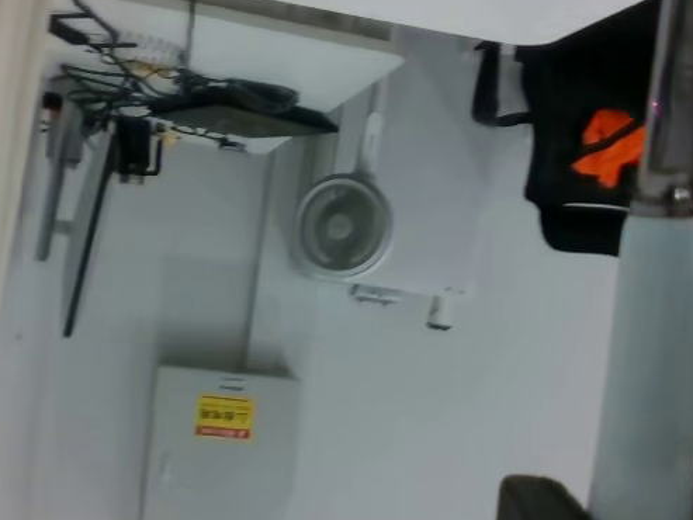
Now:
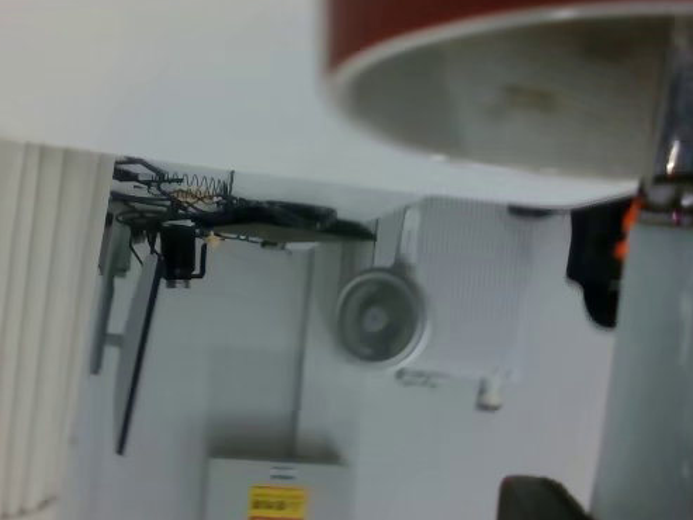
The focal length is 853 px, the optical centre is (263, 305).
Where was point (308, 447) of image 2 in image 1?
[259, 361]
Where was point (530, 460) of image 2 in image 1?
[476, 379]
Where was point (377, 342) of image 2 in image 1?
[339, 251]
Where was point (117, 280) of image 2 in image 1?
[67, 170]
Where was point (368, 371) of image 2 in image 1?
[323, 286]
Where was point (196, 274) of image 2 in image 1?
[150, 171]
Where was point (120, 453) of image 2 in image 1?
[66, 338]
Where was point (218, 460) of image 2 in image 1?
[168, 368]
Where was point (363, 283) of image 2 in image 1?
[327, 189]
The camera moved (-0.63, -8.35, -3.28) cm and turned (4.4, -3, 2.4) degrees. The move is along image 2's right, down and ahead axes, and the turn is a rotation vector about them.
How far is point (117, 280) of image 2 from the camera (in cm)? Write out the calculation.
Same point in image 1: (67, 170)
Lens distortion: small
With the camera's turn undone = (67, 170) rotated by (-4.4, 3, -2.4) degrees = (111, 245)
Disparity in y = 245 - 280 = -35 px
Pixels from centre = 245 - 305 = -60 px
Depth = (focal length · move down - pixels from centre · move ahead) / disparity = (853 · (-8.35) - (-60) · (-3.28)) / (-35) = (-7122.55 - 196.8) / (-35) = -7319.35 / (-35) = 209.1 cm
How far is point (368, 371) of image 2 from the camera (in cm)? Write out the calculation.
Same point in image 1: (323, 286)
Lens distortion: small
With the camera's turn undone = (323, 286) rotated by (-4.4, 3, -2.4) degrees = (369, 348)
Disparity in y = 348 - 371 = -23 px
Pixels from centre = 348 - 305 = 43 px
Depth = (focal length · move down - pixels from centre · move ahead) / disparity = (853 · (-8.35) - 43 · (-3.28)) / (-23) = (-7122.55 - (-141.04)) / (-23) = -6981.51 / (-23) = 303.5 cm
